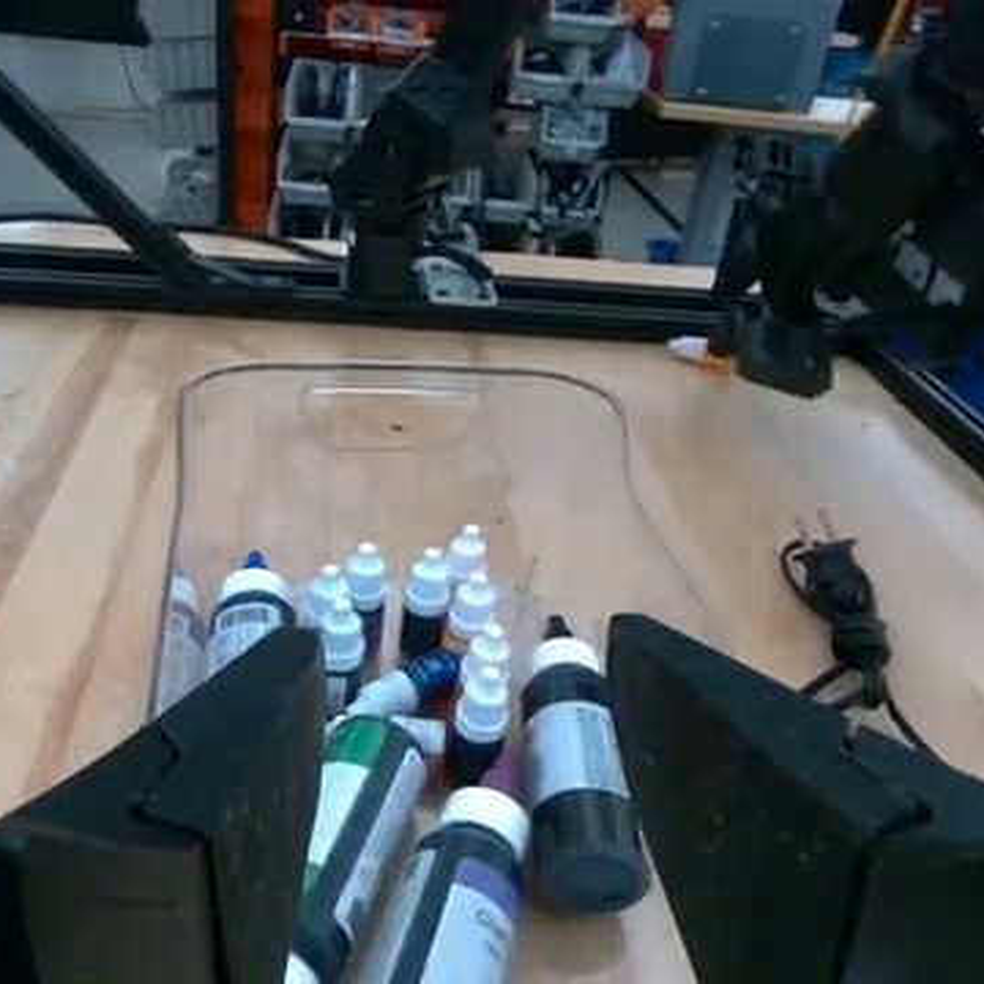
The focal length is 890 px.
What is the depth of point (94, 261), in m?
0.645
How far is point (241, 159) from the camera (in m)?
2.386
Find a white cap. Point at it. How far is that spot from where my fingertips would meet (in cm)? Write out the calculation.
Where the fingertips would meet: pixel (468, 652), depth: about 10.9 cm
White cap: pixel (479, 804), depth: about 26.1 cm
Ahead = object depth - fingertip depth = 26.1 - 10.9 = 15.2 cm
Right of the fingertips: about 1.8 cm
Down from the fingertips: about 7.1 cm
Total distance = sqrt(ahead^2 + right^2 + down^2) = sqrt(15.2^2 + 1.8^2 + 7.1^2) = 16.9 cm
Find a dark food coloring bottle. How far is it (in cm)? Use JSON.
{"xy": [589, 862], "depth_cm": 24.8}
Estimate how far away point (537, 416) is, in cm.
54.2
